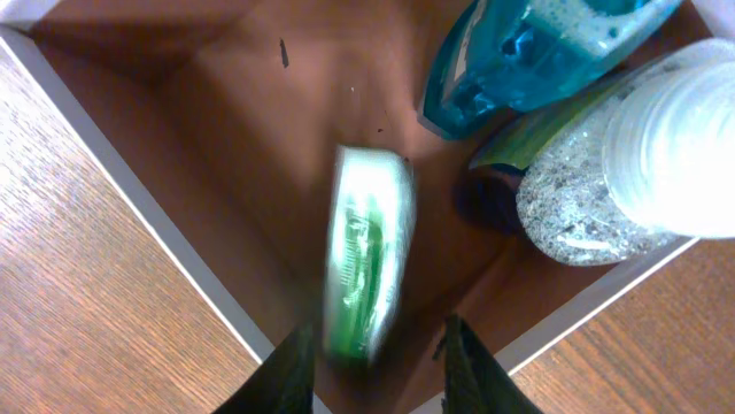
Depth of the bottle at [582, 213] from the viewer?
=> Around 11.2 cm.
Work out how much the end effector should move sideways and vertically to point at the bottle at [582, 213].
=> Roughly 6.6 cm to the right and 2.2 cm up.
